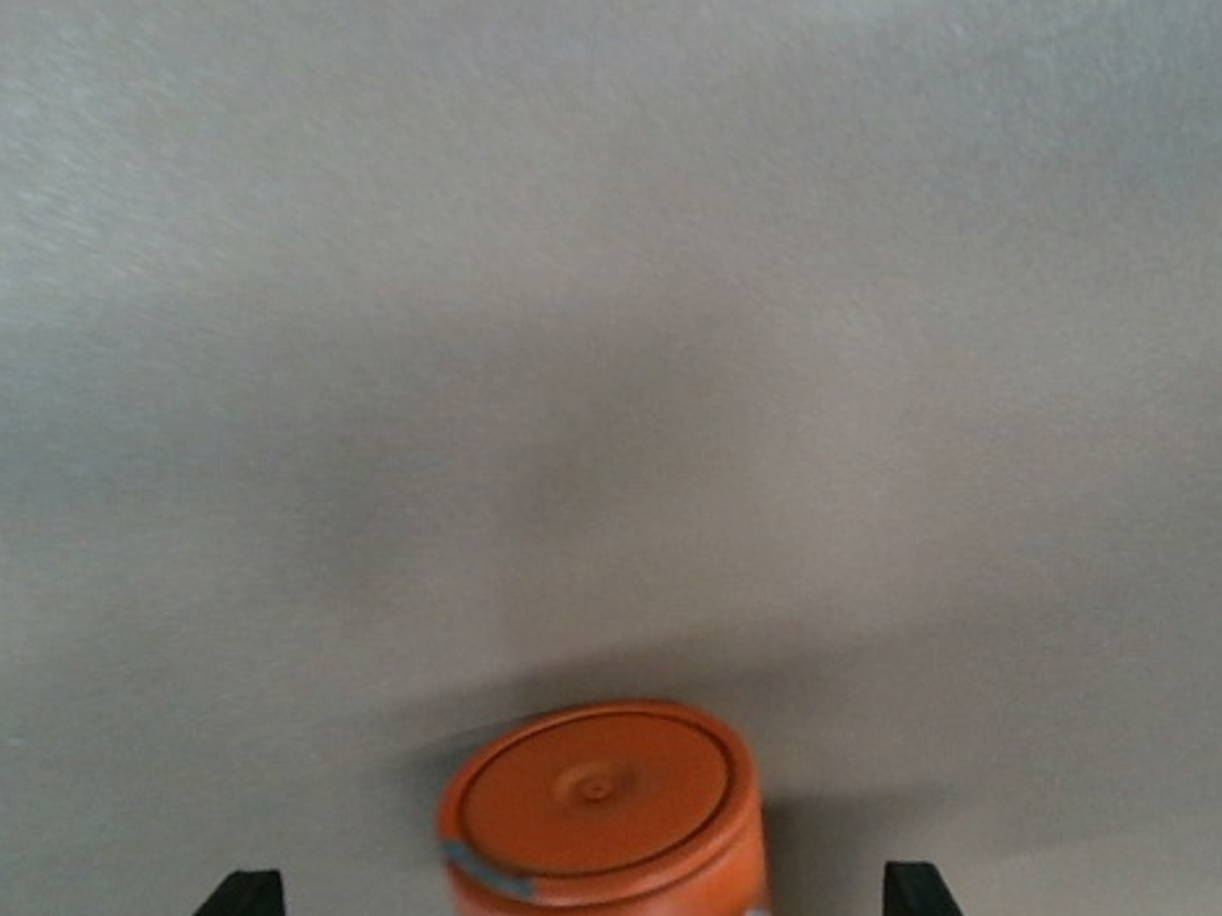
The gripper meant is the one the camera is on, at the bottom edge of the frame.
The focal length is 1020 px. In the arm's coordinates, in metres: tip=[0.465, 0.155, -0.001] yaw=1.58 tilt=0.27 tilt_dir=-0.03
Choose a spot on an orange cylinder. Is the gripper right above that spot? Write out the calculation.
Orange cylinder: at (603, 828)
Spot straight below the gripper: (590, 889)
Offset right in the picture ≈ 0.003 m
Offset up in the picture ≈ 0.027 m
Picture right, in the arm's axes = (cos(yaw), sin(yaw)) = (cos(1.58), sin(1.58)) = (-0.009, 1.000)
Picture up, in the arm's axes = (-sin(yaw), cos(yaw)) = (-1.000, -0.009)
Move = offset right × picture right + offset up × picture up = 0.003 × (-0.009, 1.000) + 0.027 × (-1.000, -0.009) = (-0.027, 0.003) m
Goal = tip + move = (0.465, 0.155) + (-0.027, 0.003) = (0.438, 0.158) m
Distance to move = √((-0.027)² + 0.003²) = 0.027 m
Lined up (within 0.02 m)? 0.027 ≥ 0.02, so no
